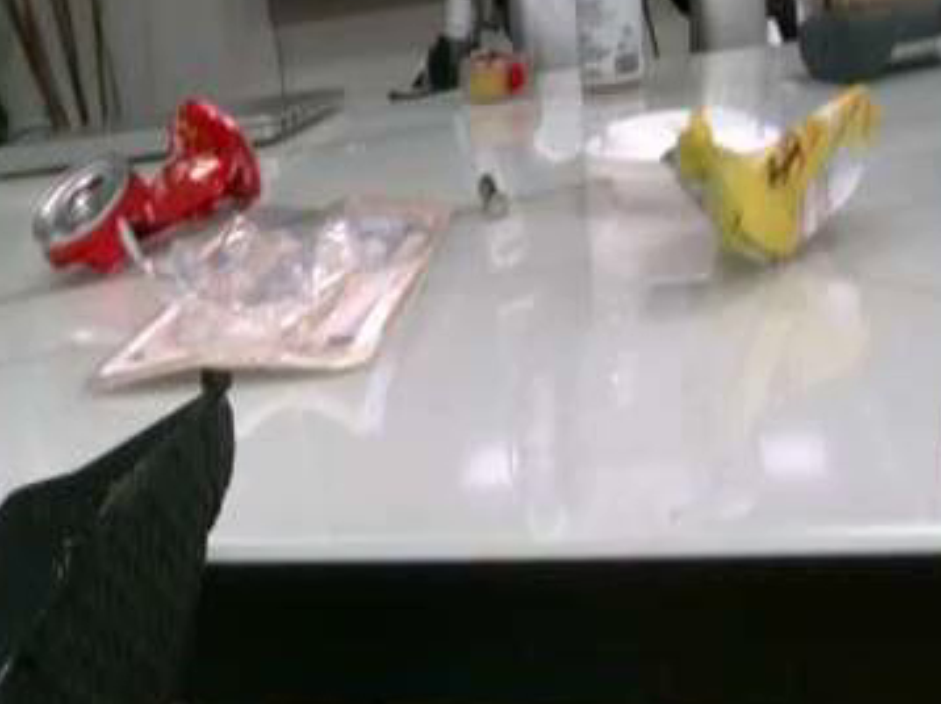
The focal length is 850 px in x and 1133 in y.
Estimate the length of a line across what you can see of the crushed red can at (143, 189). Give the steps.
Real size ~ 11.2 cm
Opposite edges: (41, 241), (243, 140)
Size in pixels = sqrt((243 - 41)**2 + (241 - 140)**2) = 226 px
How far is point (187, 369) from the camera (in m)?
0.287
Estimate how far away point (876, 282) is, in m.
0.281
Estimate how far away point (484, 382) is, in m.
0.259
